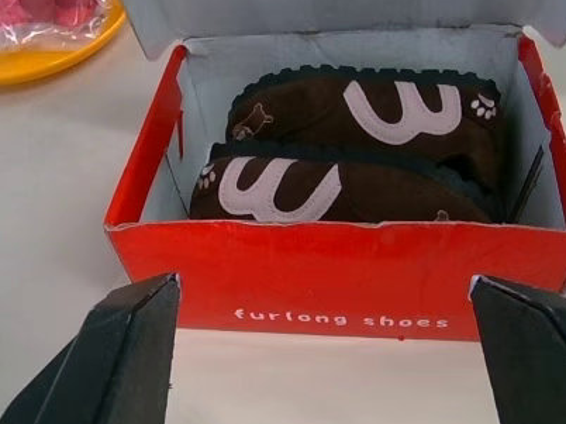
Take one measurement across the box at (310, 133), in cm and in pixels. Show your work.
Real span: about 19.4 cm
Edges: (140, 133), (563, 133)
Apparent span = 563 - 140 = 423 px
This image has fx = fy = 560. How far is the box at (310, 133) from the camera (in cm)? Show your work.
Distance from the camera = focal length * real span / apparent span = 560 * 19.4 / 423 = 25.7 cm
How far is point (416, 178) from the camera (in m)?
0.25
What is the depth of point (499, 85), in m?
0.29
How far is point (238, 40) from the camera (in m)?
0.31
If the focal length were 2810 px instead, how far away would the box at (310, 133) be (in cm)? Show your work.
Distance from the camera = focal length * real span / apparent span = 2810 * 19.4 / 423 = 128.9 cm
